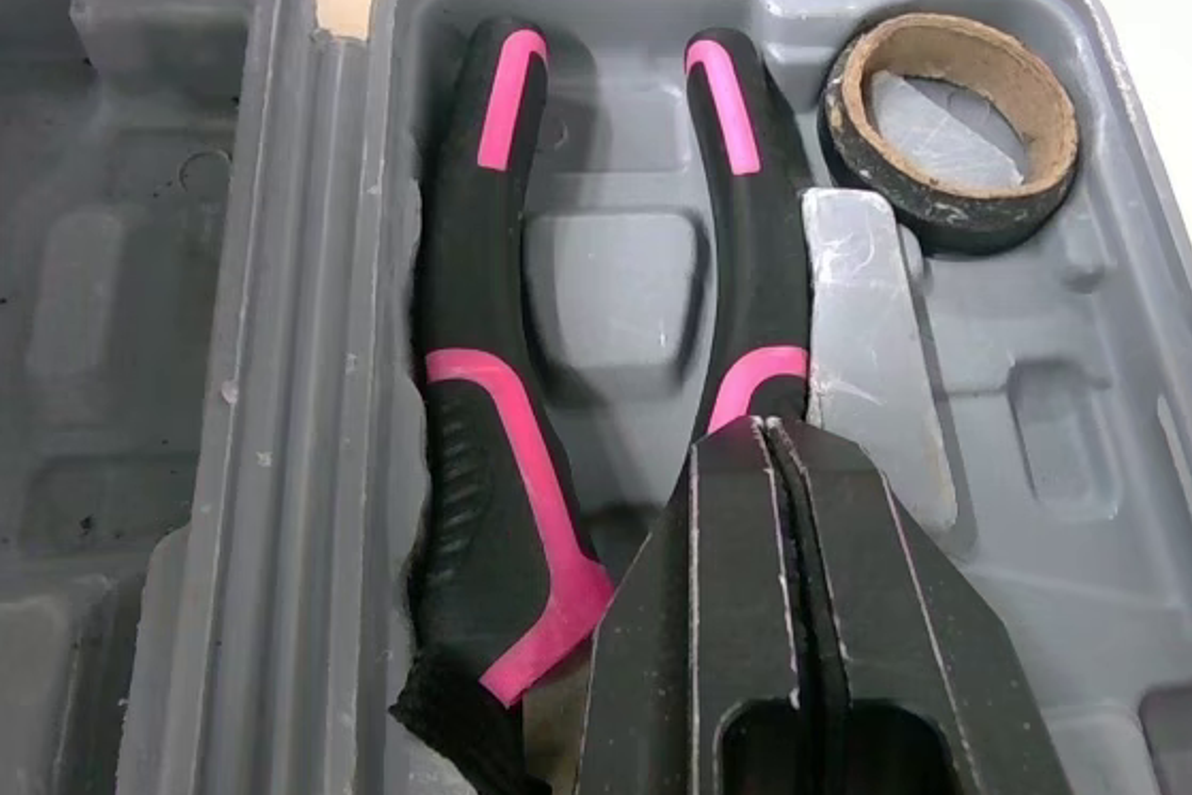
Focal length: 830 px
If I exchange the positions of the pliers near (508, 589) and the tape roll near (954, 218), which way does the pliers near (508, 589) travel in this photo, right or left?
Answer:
right
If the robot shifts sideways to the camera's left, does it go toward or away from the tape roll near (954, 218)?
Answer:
away from
